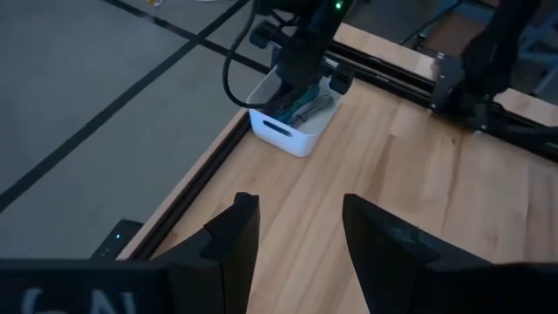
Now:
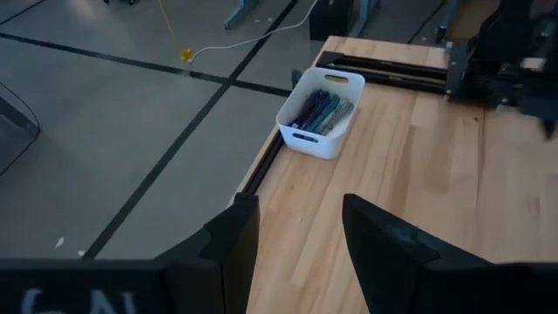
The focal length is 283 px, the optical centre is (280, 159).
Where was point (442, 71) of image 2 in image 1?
[430, 82]
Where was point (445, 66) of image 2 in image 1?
[433, 78]
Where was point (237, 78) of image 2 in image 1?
[207, 38]
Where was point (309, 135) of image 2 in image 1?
[282, 127]
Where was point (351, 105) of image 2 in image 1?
[332, 99]
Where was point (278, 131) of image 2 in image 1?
[246, 114]
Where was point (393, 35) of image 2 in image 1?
[375, 30]
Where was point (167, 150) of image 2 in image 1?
[114, 102]
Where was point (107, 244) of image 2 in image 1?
[23, 198]
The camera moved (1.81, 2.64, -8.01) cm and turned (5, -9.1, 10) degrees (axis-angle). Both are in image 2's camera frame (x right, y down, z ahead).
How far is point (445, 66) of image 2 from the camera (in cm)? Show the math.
Same point in image 1: (433, 78)
Lens distortion: small
With the camera's turn undone = (433, 78) rotated by (-5, 9.1, -10) degrees = (475, 66)
Shift in x = 475 − 445 = 30 px
Pixels from centre = 475 − 280 = 195 px
Depth = (focal length × move right − pixels from centre × move ahead) / shift = (283 × 1.81 − 195 × (-8.01)) / 30 = (512.23 − (-1561.95)) / 30 = 2074.18 / 30 = 69.1 cm
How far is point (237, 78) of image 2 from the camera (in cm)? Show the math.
Same point in image 1: (207, 38)
Lens distortion: small
With the camera's turn undone = (207, 38) rotated by (-5, 9.1, -10) degrees = (238, 79)
Shift in x = 238 − 237 = 1 px, too small to triangulate
Estimated depth ≈ 221.7 cm
